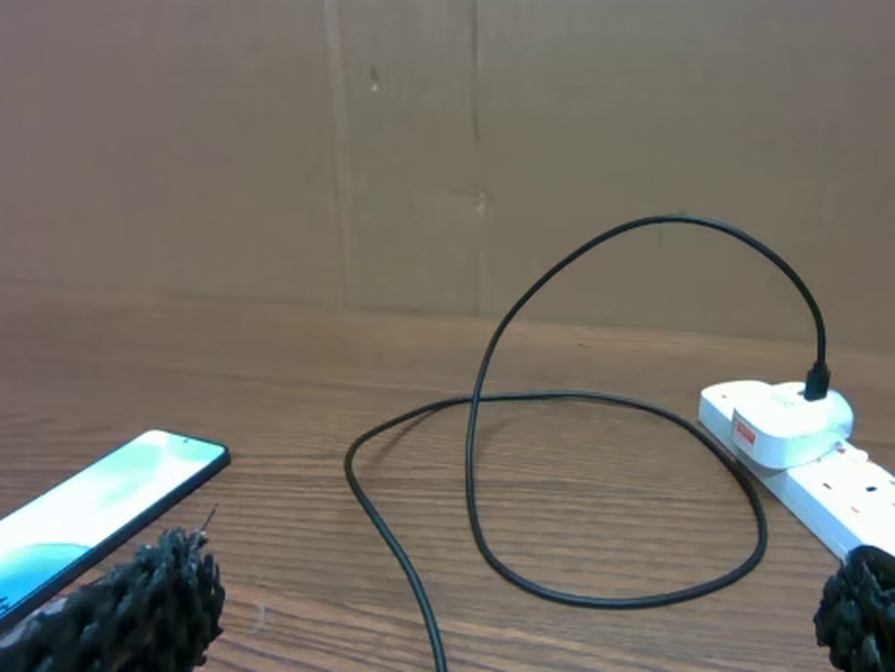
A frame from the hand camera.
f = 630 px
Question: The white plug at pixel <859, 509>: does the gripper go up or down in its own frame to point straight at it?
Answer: down

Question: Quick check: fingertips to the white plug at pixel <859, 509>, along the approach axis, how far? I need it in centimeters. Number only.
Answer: 20.9

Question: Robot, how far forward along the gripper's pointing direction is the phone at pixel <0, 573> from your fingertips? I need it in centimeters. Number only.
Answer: 17.3

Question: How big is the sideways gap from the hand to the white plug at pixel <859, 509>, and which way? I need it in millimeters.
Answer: 178 right

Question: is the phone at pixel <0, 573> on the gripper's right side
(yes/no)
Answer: No.

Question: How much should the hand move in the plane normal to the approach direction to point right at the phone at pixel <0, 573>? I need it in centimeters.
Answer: 28.0 left and 17.2 down

